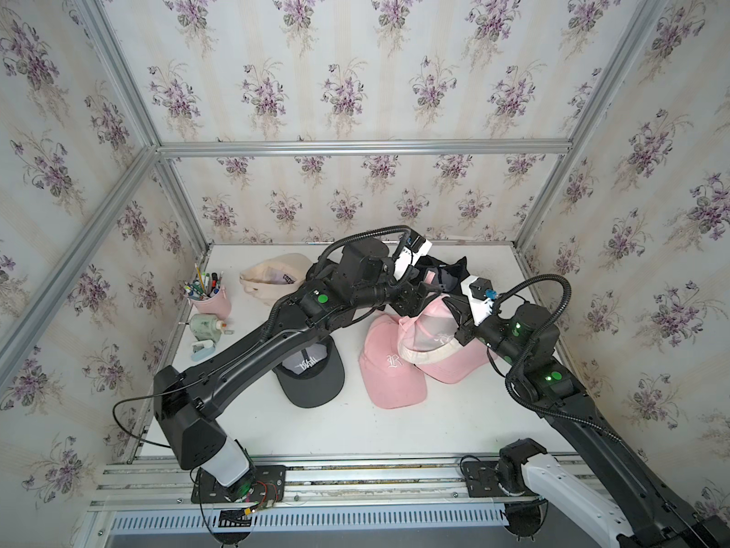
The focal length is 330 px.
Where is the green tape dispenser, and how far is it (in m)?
(205, 327), 0.925 m
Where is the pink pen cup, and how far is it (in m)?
(205, 292), 0.990 m
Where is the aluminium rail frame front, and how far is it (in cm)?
(378, 494), 74.1 cm
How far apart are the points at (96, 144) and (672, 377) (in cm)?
137.8
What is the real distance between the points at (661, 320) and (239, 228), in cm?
123.0
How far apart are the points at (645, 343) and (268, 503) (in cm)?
92.5
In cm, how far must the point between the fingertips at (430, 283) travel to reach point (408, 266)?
5.6
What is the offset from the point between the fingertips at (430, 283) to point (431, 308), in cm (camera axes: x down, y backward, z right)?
5.8, -7.8, 1.9
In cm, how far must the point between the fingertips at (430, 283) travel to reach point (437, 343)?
20.5
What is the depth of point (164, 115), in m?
0.911
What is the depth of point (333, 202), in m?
1.164
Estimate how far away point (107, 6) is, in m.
0.727
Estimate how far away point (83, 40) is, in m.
0.724
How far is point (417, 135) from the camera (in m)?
0.982
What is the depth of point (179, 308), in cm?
111.8
